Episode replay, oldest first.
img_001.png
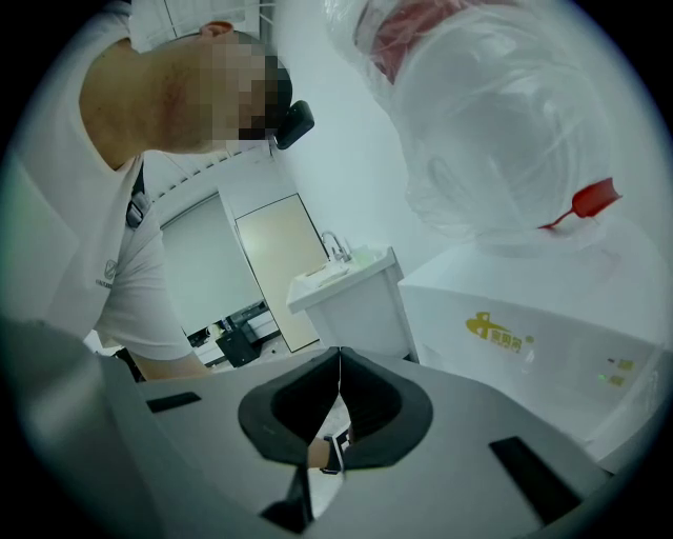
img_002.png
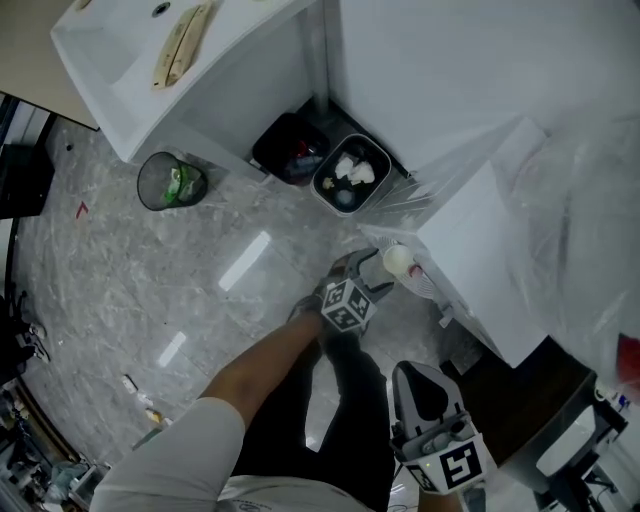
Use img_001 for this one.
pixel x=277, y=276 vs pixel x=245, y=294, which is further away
pixel x=245, y=294
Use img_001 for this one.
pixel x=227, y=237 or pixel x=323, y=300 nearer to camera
pixel x=323, y=300
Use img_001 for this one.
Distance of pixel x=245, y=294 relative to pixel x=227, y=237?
roughly 2.9 ft
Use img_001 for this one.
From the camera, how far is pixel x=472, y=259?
roughly 0.5 ft
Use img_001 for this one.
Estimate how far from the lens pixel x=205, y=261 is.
roughly 6.5 ft
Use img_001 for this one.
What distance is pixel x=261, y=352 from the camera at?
roughly 6.2 ft
